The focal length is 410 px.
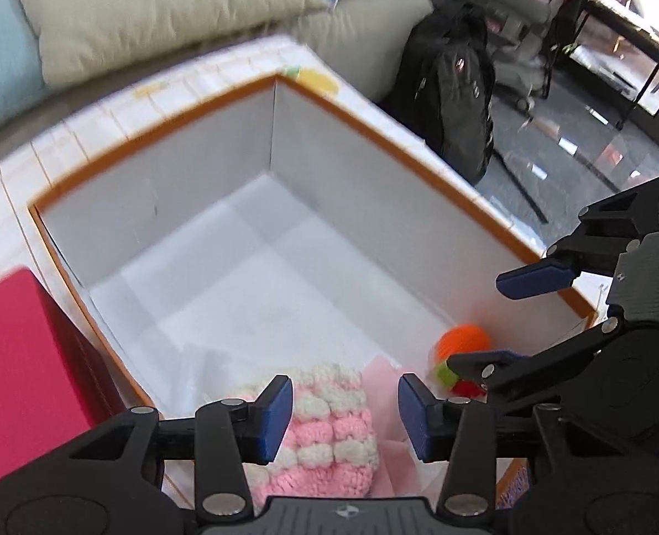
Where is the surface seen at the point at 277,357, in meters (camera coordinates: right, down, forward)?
(-0.038, 0.065, 0.294)

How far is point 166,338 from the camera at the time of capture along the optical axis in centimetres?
28.8

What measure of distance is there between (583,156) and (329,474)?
1.469 m

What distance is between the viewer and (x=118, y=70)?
45.4 centimetres

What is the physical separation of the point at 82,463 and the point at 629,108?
201.7 cm

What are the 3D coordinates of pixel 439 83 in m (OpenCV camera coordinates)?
(0.214, -0.368, 0.745)

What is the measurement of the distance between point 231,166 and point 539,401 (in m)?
0.299

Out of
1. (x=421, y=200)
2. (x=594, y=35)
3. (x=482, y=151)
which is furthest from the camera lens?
(x=594, y=35)

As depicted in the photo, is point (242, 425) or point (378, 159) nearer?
point (242, 425)

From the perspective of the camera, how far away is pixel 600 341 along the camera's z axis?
0.119m

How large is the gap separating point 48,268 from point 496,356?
354 millimetres

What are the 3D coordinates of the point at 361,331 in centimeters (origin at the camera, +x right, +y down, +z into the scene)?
(2.5, 4.9, 31.4)

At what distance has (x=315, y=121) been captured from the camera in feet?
1.003

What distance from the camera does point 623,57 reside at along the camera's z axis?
1.684 metres

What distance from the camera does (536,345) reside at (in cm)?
26.3

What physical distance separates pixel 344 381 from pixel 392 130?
0.340 m

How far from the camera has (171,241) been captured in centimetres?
33.2

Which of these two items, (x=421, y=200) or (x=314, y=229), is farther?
(x=314, y=229)

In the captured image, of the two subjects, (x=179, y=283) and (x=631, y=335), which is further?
(x=179, y=283)

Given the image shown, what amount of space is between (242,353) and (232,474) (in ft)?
0.754

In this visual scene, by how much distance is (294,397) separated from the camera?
239 mm

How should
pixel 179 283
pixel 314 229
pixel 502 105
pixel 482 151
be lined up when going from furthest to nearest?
1. pixel 502 105
2. pixel 482 151
3. pixel 314 229
4. pixel 179 283

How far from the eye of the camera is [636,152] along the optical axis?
1370mm
